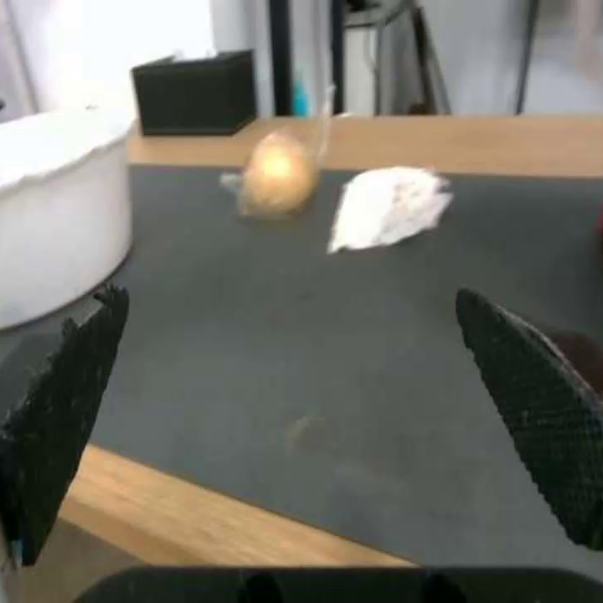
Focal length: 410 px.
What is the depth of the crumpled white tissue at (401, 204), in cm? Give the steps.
True span: about 11.3 cm
Endpoints: (335, 214), (451, 198)
Span in pixels = sqrt((451 - 335)^2 + (214 - 198)^2) = 117 px
Depth = focal length * true span / span in pixels = 410 * 11.3 / 117 = 39.6 cm
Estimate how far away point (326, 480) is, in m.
0.21
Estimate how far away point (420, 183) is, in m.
0.43
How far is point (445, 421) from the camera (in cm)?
22.6
